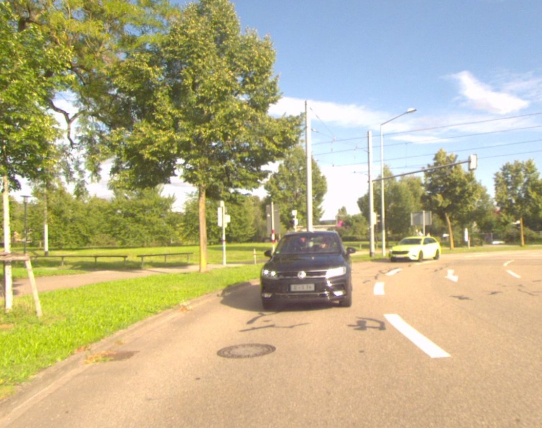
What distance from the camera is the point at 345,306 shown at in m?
9.88

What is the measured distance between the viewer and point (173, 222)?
2687 inches

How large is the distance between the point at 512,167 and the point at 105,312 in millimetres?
46525

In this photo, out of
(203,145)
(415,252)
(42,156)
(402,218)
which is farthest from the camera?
(402,218)

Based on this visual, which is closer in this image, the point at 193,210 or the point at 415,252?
the point at 415,252

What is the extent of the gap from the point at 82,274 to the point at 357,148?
57.3 ft

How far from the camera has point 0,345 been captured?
710 cm

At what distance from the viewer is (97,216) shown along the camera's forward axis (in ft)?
212

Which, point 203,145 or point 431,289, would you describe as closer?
point 431,289

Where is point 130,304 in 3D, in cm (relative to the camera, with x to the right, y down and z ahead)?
(-334, 224, 1188)

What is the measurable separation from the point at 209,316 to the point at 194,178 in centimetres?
700

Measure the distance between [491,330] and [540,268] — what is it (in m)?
13.1

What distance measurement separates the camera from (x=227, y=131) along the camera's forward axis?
1690 centimetres

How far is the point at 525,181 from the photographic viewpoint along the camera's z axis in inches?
1767

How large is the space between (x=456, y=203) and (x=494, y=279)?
26871mm

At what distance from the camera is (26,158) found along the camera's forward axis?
8.27 meters

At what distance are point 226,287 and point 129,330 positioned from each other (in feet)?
20.0

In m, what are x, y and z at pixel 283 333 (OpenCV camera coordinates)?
(0.27, 2.05, 7.91)

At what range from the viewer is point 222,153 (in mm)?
21026

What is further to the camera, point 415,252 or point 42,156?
point 415,252

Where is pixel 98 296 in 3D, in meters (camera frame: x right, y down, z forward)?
(-4.65, 2.31, 13.54)

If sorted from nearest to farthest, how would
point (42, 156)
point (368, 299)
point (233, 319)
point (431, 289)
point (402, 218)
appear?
point (42, 156)
point (233, 319)
point (368, 299)
point (431, 289)
point (402, 218)

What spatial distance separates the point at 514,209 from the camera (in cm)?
4598
